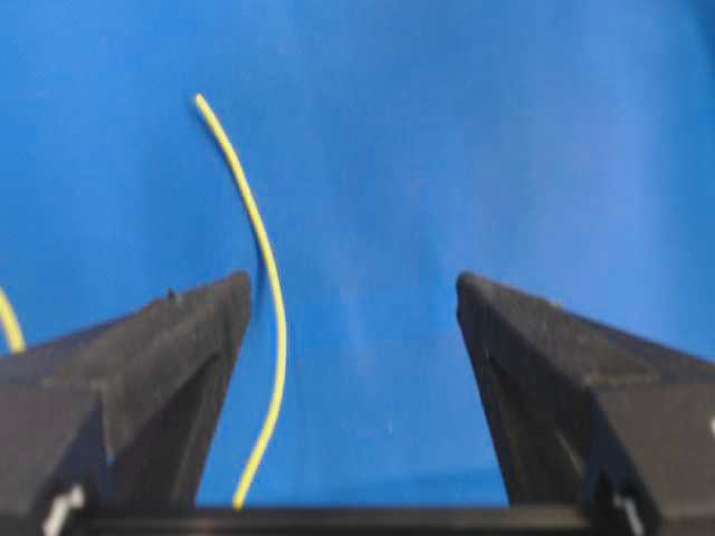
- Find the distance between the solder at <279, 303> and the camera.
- 24.3 cm.
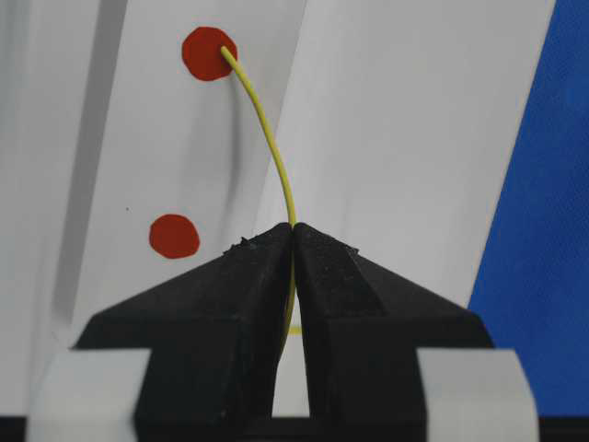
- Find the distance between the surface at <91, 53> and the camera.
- 18.8 cm.
